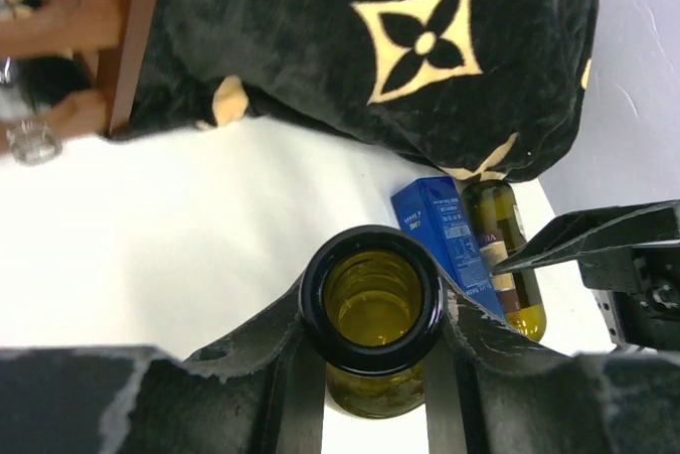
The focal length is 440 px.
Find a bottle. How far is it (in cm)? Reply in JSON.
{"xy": [373, 285], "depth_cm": 11.5}
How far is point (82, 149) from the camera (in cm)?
36.4
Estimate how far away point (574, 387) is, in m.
0.033
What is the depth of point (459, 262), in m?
0.481
